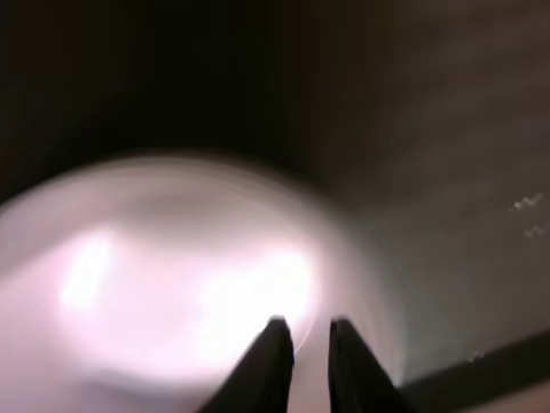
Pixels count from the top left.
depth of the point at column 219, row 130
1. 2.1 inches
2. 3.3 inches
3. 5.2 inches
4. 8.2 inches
3.
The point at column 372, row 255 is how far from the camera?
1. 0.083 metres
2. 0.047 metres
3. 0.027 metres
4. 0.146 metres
4.
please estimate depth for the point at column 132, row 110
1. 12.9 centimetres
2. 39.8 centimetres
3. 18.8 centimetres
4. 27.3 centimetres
1.
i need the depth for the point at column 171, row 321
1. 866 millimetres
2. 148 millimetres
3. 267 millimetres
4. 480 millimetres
2.
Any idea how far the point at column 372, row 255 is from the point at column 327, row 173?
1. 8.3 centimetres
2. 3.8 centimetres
2.
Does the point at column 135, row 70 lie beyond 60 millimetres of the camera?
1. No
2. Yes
2.
